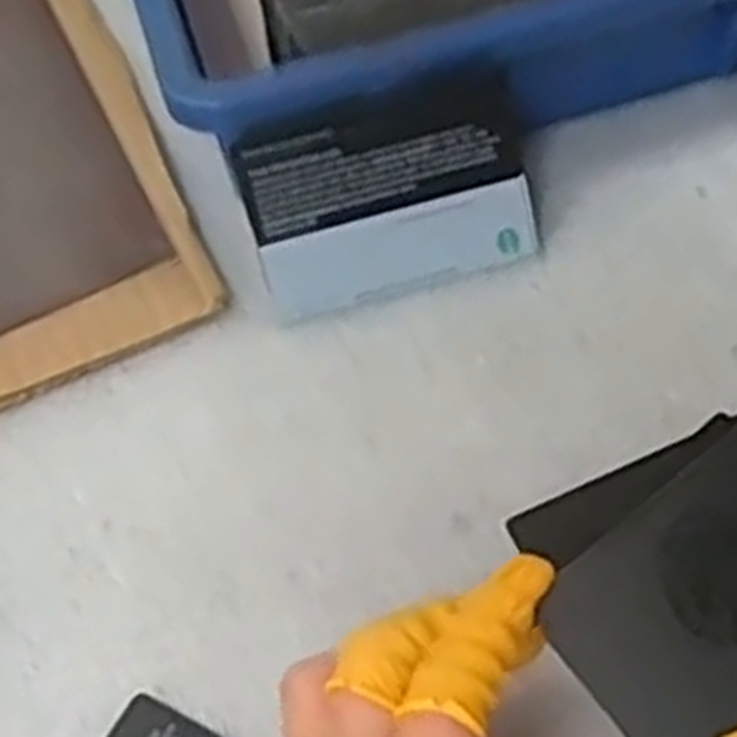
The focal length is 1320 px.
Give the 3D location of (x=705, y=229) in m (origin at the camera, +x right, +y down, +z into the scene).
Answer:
(0.110, -0.045, 0.429)

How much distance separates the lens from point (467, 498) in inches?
15.07

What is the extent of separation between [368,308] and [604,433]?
0.284 ft

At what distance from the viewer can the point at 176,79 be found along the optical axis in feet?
1.331

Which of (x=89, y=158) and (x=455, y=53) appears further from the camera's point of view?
(x=89, y=158)

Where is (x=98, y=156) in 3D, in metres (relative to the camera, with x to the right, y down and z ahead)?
(-0.092, -0.072, 0.462)

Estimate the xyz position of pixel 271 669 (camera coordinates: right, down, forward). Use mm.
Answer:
(-27, 82, 361)

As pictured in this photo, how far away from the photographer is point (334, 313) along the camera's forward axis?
1.392 feet

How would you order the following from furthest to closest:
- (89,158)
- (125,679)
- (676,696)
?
(89,158)
(125,679)
(676,696)

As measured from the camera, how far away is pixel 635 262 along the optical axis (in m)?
0.426

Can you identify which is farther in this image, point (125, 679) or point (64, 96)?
point (64, 96)

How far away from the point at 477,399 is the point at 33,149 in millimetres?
182

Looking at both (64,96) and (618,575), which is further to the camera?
(64,96)

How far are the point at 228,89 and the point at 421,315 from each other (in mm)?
90

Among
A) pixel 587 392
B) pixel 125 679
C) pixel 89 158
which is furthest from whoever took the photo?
pixel 89 158

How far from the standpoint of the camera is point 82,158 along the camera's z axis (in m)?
0.462

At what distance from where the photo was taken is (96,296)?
428 millimetres

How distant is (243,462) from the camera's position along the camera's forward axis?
0.398m

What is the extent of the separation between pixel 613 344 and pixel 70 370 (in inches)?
6.62

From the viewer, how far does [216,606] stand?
373mm

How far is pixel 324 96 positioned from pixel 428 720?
0.203m

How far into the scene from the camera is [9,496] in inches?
15.61

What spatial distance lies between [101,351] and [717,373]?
0.190m
